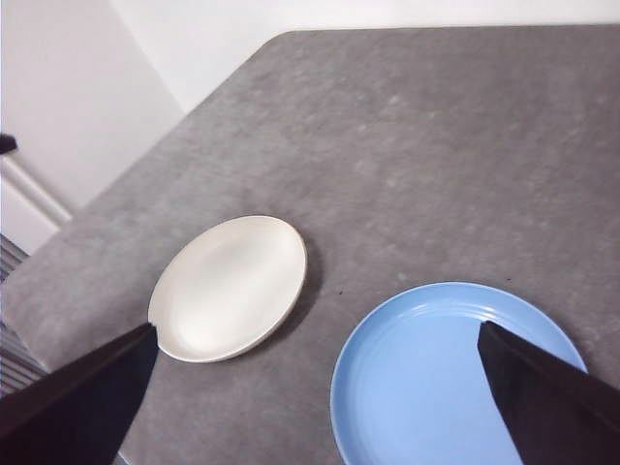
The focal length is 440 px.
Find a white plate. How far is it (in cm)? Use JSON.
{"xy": [231, 285], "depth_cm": 53.2}
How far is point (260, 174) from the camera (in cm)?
66.0
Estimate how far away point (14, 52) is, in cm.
108.3
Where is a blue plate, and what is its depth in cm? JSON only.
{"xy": [436, 379], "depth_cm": 37.5}
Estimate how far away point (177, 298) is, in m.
0.536
